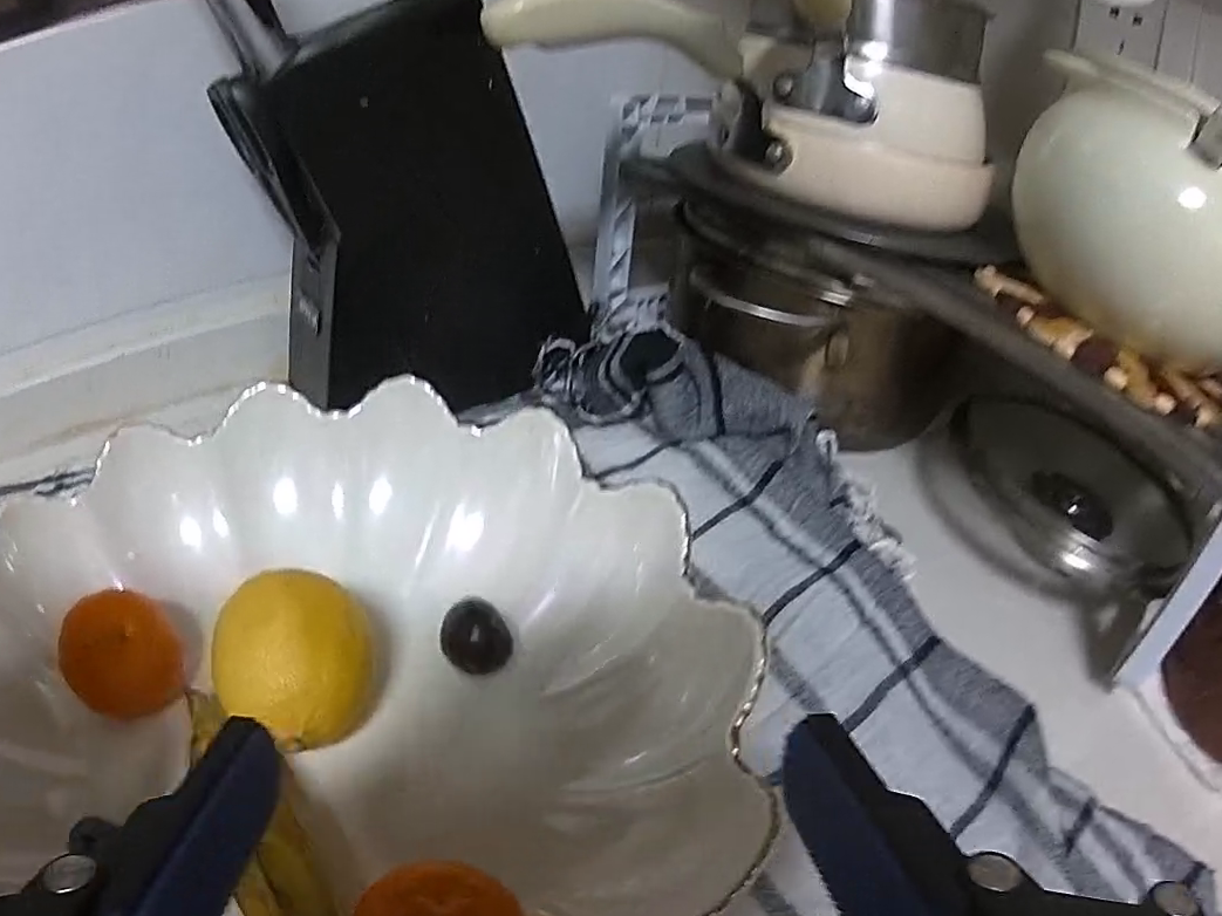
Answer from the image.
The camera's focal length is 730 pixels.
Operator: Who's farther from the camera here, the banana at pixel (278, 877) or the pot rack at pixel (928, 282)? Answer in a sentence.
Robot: Ranking the banana at pixel (278, 877) and the pot rack at pixel (928, 282) by depth, the farther comes out as the pot rack.
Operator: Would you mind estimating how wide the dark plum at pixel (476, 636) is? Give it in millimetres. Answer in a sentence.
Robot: The dark plum at pixel (476, 636) measures 29 millimetres across.
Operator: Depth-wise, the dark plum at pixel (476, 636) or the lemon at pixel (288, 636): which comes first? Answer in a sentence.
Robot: Of the lemon at pixel (288, 636) and the dark plum at pixel (476, 636), the one nearer the lens is the lemon.
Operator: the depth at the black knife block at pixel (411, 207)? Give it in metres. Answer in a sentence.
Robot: The black knife block at pixel (411, 207) is at a depth of 0.311 metres.
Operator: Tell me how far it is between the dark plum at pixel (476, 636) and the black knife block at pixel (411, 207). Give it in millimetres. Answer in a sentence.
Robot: Measured point to point, the dark plum at pixel (476, 636) and the black knife block at pixel (411, 207) are 198 millimetres apart.
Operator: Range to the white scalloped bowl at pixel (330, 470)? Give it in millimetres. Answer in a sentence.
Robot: The z-distance from the camera to the white scalloped bowl at pixel (330, 470) is 296 millimetres.
